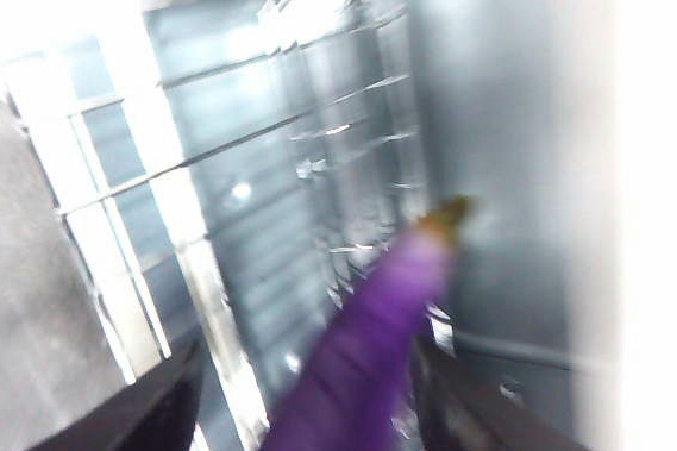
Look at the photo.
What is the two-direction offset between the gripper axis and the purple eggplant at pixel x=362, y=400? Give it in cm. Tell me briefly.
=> 1.8 centimeters right and 4.6 centimeters down.
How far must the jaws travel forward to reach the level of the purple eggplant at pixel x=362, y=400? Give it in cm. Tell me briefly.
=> Something like 4.1 centimeters.
